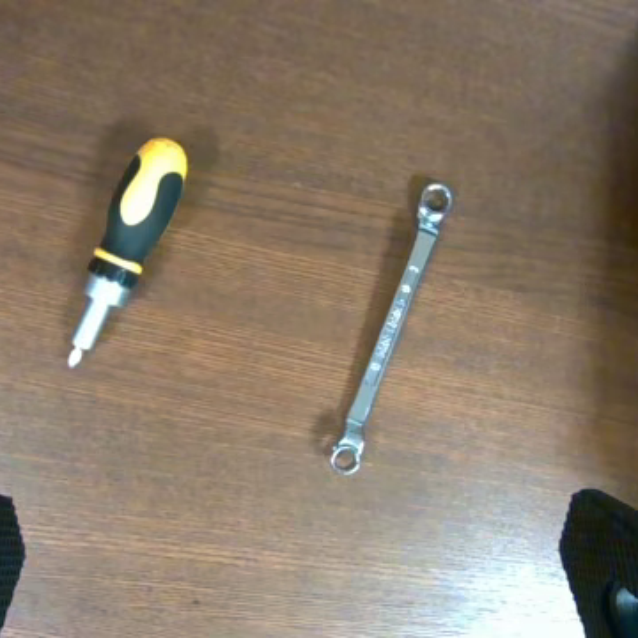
the silver wrench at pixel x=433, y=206 approach depth from fingertips ... 25 centimetres.
the silver wrench lateral offset relative to the gripper ... 8 centimetres right.
required lateral move for the yellow-black screwdriver ... Left.
